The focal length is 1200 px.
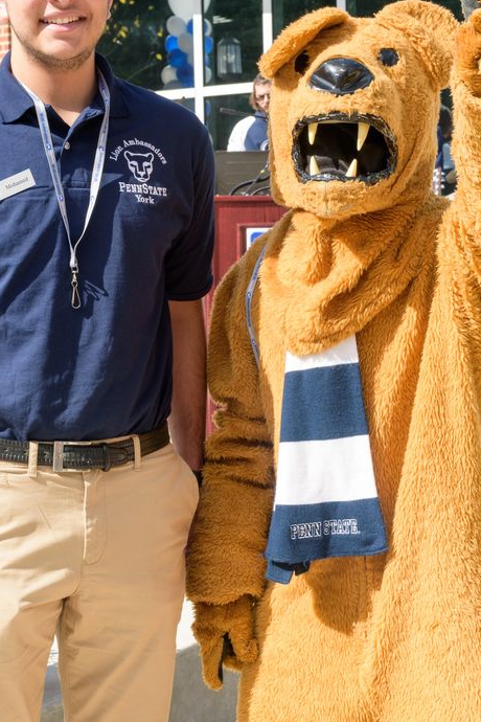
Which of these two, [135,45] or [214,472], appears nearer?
[214,472]

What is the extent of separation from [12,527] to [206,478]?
0.42m

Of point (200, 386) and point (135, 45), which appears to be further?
point (135, 45)

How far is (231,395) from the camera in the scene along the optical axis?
253 centimetres

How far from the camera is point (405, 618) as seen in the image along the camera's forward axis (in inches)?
88.0

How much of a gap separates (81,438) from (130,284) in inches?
13.3

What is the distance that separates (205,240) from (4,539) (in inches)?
32.7

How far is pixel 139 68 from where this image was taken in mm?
11301

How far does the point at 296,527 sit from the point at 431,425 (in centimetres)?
32

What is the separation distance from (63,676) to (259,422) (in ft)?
2.36

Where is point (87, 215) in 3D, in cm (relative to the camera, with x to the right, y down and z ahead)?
(-32, -30, 246)

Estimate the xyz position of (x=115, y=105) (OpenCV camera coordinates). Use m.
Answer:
(-0.27, -0.56, 2.61)

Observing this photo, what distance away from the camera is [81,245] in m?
2.47

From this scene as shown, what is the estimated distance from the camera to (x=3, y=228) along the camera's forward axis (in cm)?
242

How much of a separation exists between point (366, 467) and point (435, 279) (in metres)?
0.38

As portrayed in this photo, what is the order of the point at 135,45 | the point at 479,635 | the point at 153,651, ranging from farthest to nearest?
the point at 135,45 → the point at 153,651 → the point at 479,635

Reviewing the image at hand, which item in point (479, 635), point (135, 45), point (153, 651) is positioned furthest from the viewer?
point (135, 45)

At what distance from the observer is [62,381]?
2440 millimetres

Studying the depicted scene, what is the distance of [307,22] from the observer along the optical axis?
2.37 m

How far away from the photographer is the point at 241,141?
818 centimetres

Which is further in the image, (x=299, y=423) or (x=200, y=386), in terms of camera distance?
(x=200, y=386)

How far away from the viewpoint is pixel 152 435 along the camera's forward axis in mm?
2606

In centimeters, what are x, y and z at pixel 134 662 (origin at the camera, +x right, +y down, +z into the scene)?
(-23, 65, 261)
